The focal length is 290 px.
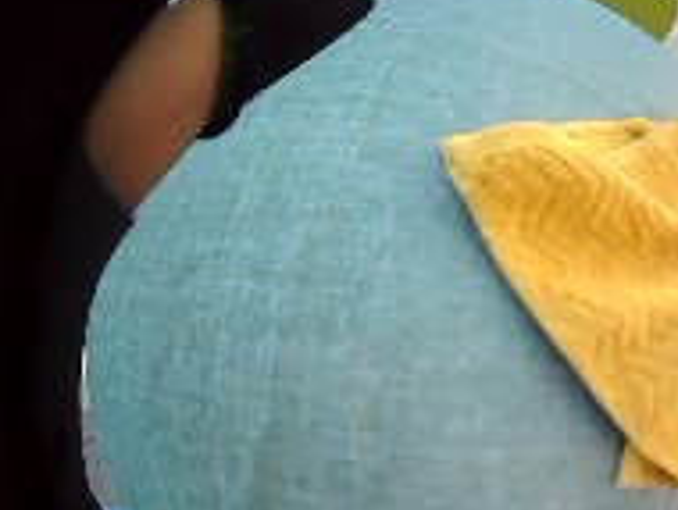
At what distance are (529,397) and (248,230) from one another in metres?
0.15

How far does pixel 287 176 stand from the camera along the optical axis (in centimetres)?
14.9

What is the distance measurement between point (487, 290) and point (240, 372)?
0.11m

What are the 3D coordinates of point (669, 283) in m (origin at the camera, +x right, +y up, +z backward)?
(0.154, -0.004, -0.075)

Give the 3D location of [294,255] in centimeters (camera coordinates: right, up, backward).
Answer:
(-2.0, 0.1, -13.2)

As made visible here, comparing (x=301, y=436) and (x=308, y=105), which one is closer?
(x=301, y=436)

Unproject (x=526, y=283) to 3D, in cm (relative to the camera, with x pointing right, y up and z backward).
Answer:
(7.4, -1.0, -10.0)

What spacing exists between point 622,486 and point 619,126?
23.3cm

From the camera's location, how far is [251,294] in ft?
0.43

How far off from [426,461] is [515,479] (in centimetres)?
4.1

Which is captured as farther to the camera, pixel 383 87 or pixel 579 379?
pixel 383 87

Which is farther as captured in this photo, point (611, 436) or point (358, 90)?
point (358, 90)

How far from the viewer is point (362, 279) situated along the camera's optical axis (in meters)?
0.12

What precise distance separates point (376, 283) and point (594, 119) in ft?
0.59

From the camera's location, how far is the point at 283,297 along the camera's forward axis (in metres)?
0.13

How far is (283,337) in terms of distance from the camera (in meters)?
0.12

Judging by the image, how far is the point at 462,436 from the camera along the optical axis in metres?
0.09

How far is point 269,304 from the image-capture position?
127mm

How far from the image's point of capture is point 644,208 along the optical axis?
0.265ft

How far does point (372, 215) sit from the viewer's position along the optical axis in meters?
0.13

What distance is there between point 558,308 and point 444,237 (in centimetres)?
5.8
